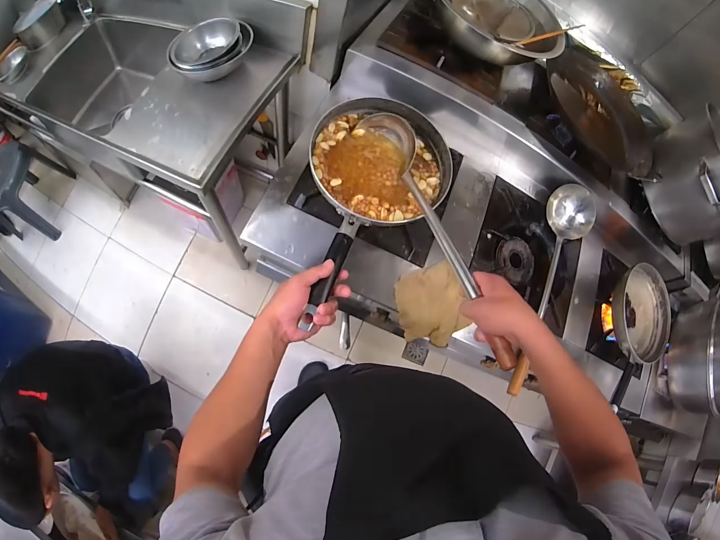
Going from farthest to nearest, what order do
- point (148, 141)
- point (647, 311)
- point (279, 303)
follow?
point (647, 311) > point (148, 141) > point (279, 303)

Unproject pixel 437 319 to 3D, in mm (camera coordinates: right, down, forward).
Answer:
(151, 96, 658)

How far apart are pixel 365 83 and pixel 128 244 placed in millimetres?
1246

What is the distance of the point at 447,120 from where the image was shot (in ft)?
2.643

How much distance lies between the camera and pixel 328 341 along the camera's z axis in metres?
1.491

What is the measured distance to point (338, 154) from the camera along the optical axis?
65.2 centimetres

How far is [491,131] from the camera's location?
31.39 inches

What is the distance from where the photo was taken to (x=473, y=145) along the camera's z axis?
80.6 centimetres

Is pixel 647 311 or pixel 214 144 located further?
pixel 647 311

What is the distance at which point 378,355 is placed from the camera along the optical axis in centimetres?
140.4

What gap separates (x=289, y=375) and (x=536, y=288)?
970mm

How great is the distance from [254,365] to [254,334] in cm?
4.9

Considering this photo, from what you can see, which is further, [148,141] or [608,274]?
[608,274]

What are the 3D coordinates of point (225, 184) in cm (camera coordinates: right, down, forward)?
(-48.5, -30.7, 115.5)

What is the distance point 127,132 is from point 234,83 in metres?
0.261

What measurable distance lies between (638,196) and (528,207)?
38.7cm

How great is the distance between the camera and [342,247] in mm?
551

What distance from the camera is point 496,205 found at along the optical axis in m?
0.786

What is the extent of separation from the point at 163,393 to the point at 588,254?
1338mm

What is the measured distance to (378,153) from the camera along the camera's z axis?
66.7 cm

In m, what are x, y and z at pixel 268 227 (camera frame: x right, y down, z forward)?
(-0.183, -0.084, 0.677)

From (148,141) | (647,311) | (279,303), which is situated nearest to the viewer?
(279,303)
